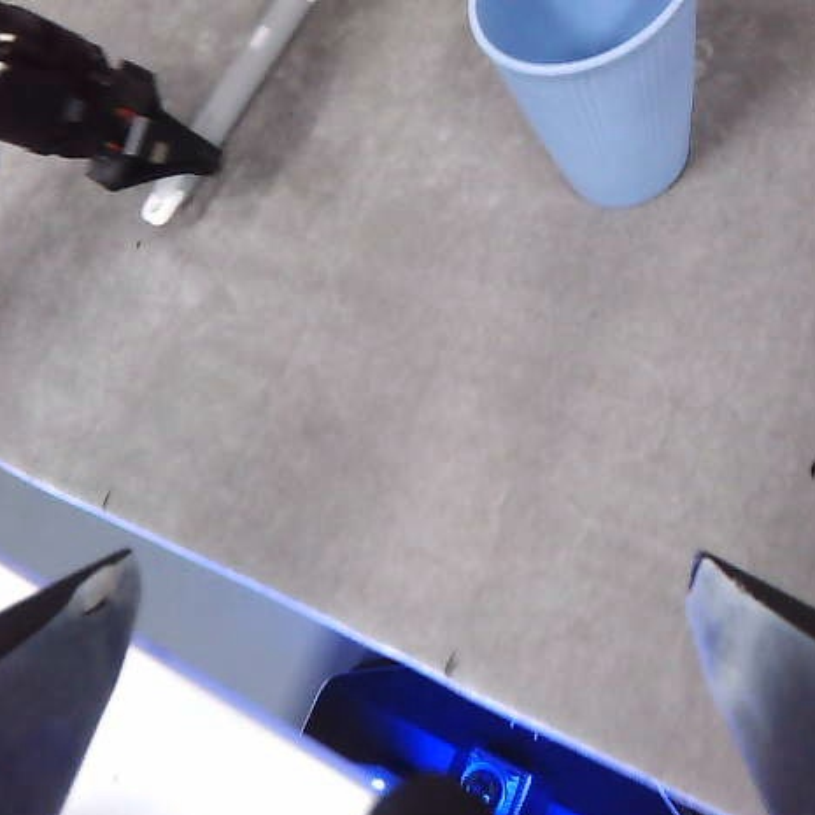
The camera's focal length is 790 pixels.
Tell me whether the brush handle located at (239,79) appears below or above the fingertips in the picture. above
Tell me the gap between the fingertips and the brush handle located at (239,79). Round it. 44 cm
